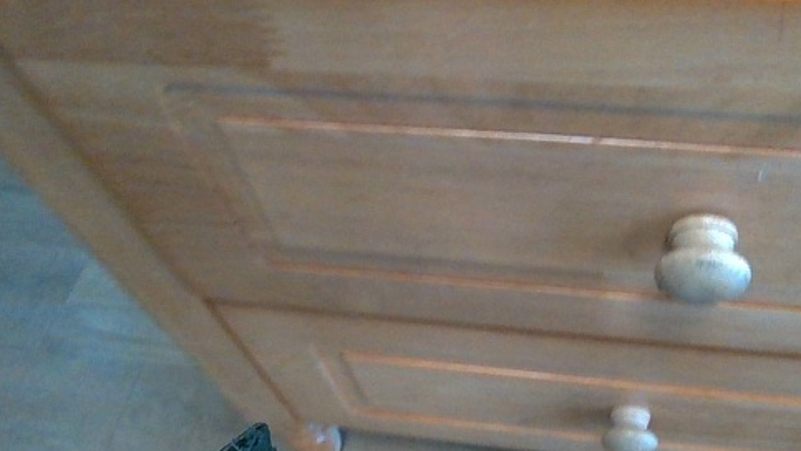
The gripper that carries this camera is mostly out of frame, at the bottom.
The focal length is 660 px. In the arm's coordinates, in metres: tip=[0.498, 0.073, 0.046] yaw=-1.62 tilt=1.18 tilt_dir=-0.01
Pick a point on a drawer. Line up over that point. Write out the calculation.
Drawer: at (735, 413)
Going straight down, the gripper lands: below the image
Gap right in the image: about 0.093 m
Gap up in the image: about 0.096 m
Image right, in the arm's axes = (cos(yaw), sin(yaw)) = (cos(-1.62), sin(-1.62)) = (-0.049, -0.999)
Image up, in the arm's axes = (-sin(yaw), cos(yaw)) = (0.999, -0.049)
Move = gap right * image right + gap up * image up = 0.093 * (-0.049, -0.999) + 0.096 * (0.999, -0.049) = (0.091, -0.098) m
New position = tip + move = (0.498, 0.073) + (0.091, -0.098) = (0.589, -0.025) m
Distance to move = sqrt(0.091^2 + (-0.098)^2) = 0.134 m
Lined up already (within 0.02 m)? 0.134 >= 0.02, so no
